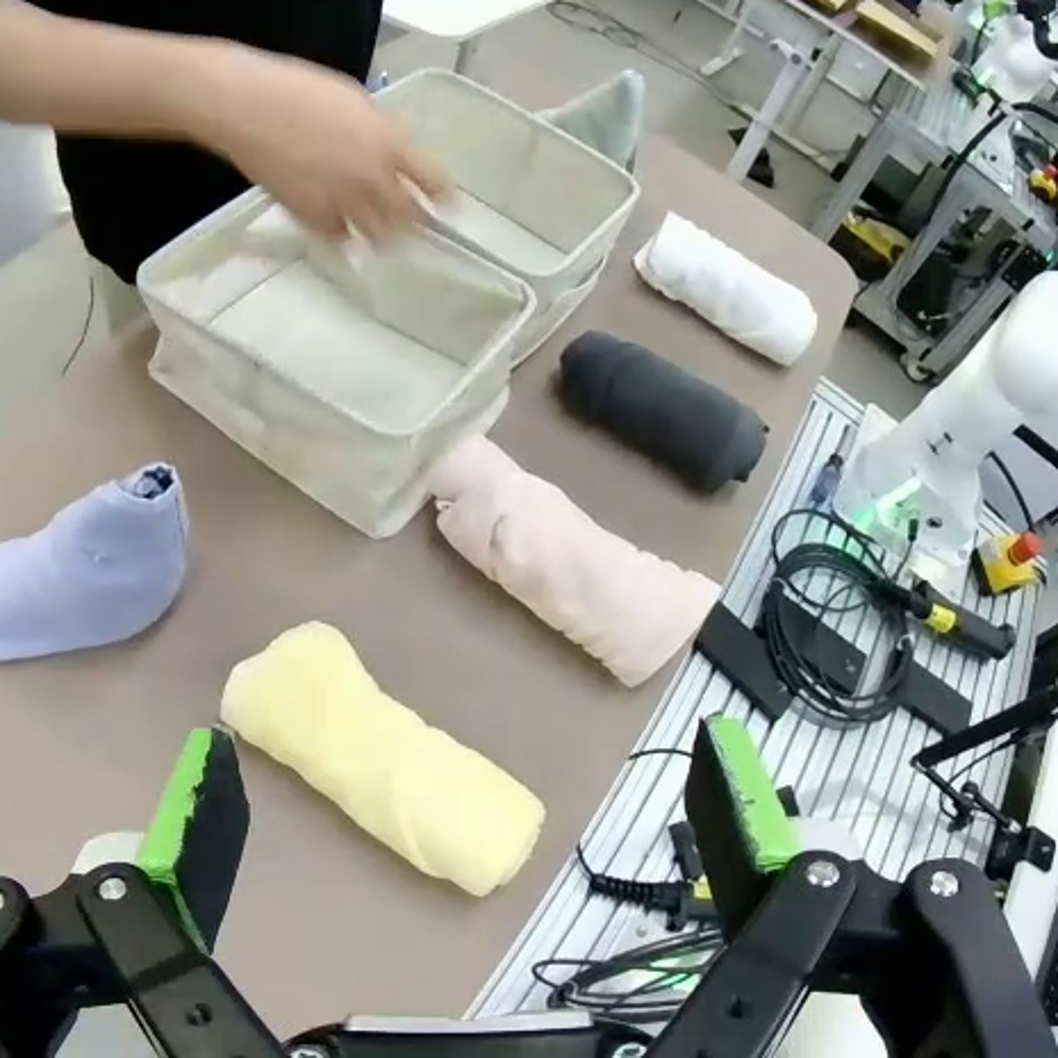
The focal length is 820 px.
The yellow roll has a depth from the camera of 528 mm.
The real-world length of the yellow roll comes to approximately 230 mm.
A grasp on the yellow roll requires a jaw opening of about 85 mm.
